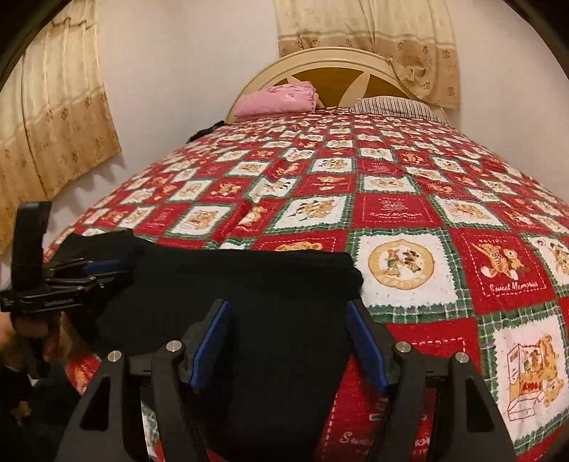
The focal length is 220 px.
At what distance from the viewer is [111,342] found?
130 millimetres

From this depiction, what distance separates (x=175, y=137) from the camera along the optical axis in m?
1.78

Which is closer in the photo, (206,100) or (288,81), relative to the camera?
(288,81)

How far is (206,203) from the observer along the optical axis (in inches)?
13.56

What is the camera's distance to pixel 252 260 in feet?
0.53

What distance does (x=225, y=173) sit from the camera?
434 mm

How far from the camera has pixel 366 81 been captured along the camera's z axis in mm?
1217

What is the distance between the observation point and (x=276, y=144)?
1.899 feet

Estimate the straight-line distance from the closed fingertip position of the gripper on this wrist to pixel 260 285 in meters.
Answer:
0.03

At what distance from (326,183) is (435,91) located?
1.65 meters

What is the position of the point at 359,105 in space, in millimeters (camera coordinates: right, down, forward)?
(468, -904, 1148)

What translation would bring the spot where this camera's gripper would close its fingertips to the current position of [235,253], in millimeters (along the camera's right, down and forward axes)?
(-42, -29, 43)

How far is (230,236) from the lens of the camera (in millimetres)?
241

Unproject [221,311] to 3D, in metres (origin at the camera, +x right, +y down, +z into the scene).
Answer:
(-0.032, 0.033, 0.102)

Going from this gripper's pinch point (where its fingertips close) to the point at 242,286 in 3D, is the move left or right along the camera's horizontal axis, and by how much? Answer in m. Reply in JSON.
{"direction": "left", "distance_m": 0.032}

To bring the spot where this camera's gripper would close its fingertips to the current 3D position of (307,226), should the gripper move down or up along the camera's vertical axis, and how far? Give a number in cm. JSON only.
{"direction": "up", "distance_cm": 5.5}

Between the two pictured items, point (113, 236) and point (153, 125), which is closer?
point (113, 236)

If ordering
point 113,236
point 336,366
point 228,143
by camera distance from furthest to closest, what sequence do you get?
point 228,143 > point 113,236 > point 336,366

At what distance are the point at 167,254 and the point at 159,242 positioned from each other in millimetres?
93

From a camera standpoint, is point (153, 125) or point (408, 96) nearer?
point (408, 96)

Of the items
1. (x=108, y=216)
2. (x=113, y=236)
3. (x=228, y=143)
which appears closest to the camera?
(x=113, y=236)

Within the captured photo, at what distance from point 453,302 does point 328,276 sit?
0.273 ft

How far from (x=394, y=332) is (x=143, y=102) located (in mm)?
2183

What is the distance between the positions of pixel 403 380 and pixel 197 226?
298mm

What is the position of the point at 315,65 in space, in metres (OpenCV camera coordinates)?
(0.226, -1.379, 1.247)

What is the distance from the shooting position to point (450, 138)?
1.998 feet

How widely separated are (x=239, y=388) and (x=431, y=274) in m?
0.13
